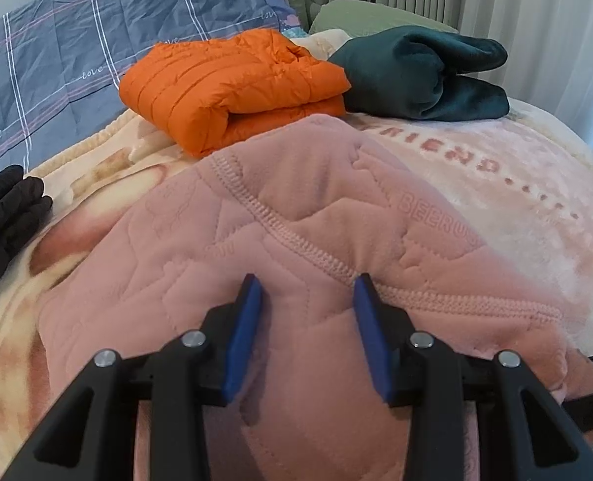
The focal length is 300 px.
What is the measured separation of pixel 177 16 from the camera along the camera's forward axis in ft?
2.330

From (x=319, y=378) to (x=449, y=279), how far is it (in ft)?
0.218

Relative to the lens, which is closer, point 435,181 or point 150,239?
point 150,239

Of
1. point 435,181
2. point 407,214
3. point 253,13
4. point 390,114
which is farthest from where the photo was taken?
point 253,13

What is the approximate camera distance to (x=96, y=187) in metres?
0.387

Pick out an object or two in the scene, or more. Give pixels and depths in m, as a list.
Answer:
- pink quilted garment [284, 239]: 0.143 m
- plush cream-and-pink blanket [526, 200]: 0.243 m
- puffy orange jacket [226, 87]: 0.274 m
- dark green fleece [423, 76]: 0.306 m

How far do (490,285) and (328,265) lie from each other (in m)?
0.071

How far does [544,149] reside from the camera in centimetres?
30.9

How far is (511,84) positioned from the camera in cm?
77.4

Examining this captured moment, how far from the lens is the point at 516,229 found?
0.225 m

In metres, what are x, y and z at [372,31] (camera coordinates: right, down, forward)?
(0.242, -0.667, 0.789)

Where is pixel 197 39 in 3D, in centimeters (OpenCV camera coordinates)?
(-31.5, -61.3, 76.0)

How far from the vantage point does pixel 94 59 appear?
615 mm

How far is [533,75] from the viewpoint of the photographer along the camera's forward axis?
691mm

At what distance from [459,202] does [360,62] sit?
10.18 inches

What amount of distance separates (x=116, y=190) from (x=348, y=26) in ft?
3.115

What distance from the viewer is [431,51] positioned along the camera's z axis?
0.303 meters
